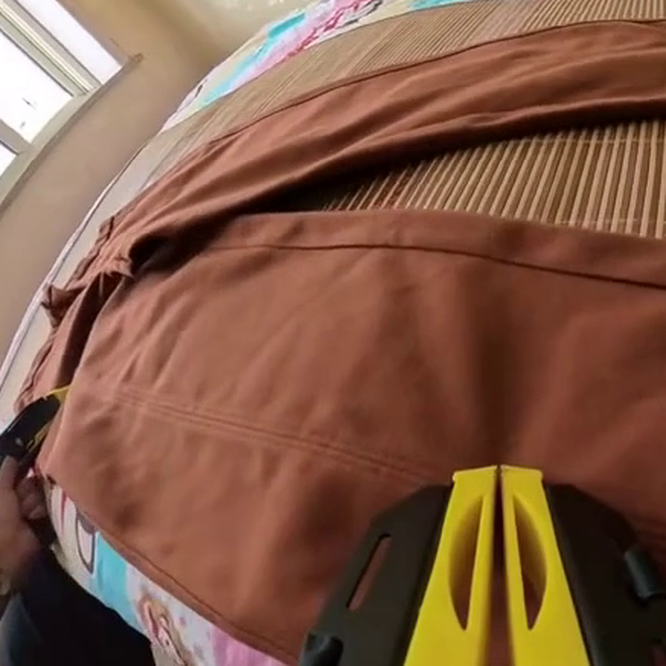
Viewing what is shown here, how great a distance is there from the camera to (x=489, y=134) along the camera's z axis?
0.237m

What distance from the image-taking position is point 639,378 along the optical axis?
4.33 inches

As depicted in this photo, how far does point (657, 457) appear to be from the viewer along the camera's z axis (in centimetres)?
9.2

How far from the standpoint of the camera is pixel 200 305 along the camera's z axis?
30.2cm

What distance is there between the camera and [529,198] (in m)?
0.191

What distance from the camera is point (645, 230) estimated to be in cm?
14.4

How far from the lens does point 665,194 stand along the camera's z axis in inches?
5.85
